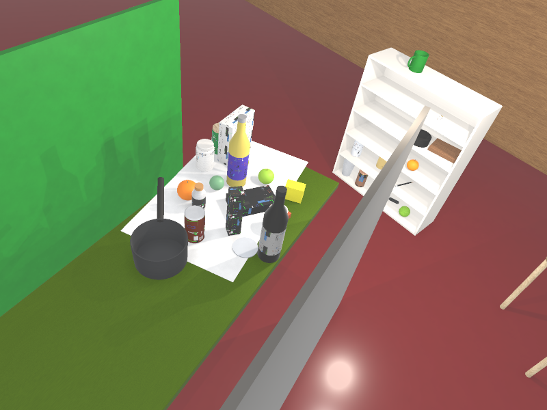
Question: From the camera, how far is the can @ [195, 223]? Roughly is fine.
Answer: 1.3 metres

Question: Is distance camera to the coaster @ [245, 247] smaller than 0.7 metres?
Answer: no

Question: Compare the depth of the bottle @ [273, 228] and the spot at pixel [114, 96]; which is closer to the camera?
Answer: the bottle @ [273, 228]

Question: For this image, is the ball @ [217, 182] less than 1 metre away from the camera?
Answer: no

Question: Tell me if the spot at pixel [208, 166] is nearer to the camera than 3 metres.
Answer: yes

Question: What's the camera's distance to the spot at pixel [243, 184]? Roughly is fine.
Answer: 1.6 metres

Question: Say the depth of the spot at pixel [186, 156]. Roughly is fine.
Answer: 2.9 metres

Question: What's the length of the vector from the can @ [195, 223] to the ball @ [217, 182]? Roughly is fine.
Answer: 0.3 metres

